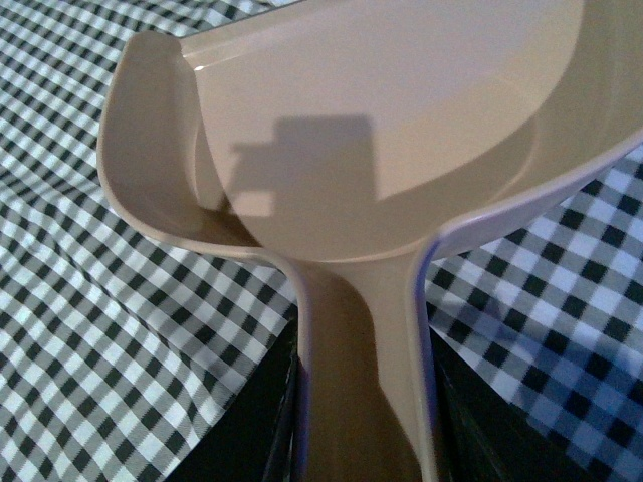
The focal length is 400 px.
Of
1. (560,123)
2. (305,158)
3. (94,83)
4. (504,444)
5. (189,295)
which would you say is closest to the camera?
(504,444)

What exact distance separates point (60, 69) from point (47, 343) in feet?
0.824

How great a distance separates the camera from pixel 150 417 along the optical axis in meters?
0.233

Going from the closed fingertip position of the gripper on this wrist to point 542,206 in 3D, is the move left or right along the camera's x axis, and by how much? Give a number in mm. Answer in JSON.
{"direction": "right", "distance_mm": 43}

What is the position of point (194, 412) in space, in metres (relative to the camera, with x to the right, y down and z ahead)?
(-0.072, 0.094, 0.226)

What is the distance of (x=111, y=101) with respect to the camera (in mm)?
186

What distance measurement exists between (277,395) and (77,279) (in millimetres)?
266

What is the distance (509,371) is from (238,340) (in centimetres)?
14.6

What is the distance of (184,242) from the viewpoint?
0.373ft

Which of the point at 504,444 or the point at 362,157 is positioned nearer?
the point at 504,444

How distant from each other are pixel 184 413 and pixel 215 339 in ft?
0.145

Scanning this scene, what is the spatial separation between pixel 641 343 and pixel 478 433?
17.4 cm

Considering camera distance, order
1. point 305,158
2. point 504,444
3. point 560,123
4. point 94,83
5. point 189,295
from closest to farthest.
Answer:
point 504,444 → point 560,123 → point 305,158 → point 189,295 → point 94,83

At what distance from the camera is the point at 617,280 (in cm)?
19.7

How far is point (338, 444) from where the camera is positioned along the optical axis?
8.3cm

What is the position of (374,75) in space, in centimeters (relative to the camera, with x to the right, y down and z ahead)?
(2.6, -8.4, 19.7)

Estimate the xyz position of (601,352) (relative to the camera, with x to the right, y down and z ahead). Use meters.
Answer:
(0.133, 0.051, 0.189)

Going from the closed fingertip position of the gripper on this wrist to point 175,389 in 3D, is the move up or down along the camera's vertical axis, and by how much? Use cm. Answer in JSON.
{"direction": "down", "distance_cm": 6.3}

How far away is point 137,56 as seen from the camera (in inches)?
8.19

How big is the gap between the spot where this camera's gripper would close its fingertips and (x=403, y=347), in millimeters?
19

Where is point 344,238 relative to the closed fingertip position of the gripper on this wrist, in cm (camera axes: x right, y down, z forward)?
(0.1, -2.5, 7.2)

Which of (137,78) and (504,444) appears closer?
(504,444)

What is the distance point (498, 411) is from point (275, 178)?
0.153 meters

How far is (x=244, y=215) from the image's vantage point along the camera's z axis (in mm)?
195

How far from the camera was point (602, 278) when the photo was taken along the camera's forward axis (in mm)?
199

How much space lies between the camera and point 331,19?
208 mm

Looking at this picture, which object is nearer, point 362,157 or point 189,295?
point 362,157
